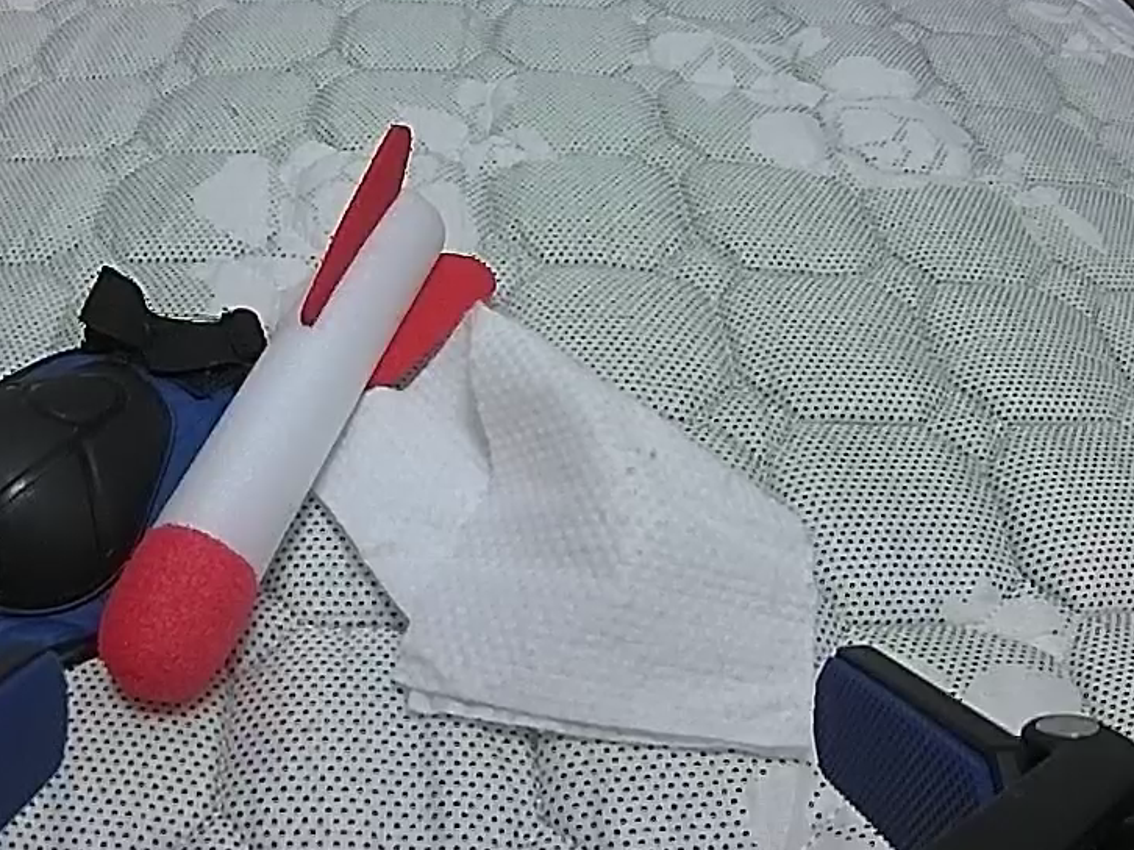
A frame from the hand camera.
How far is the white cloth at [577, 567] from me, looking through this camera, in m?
0.268
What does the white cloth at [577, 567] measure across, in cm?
12.4
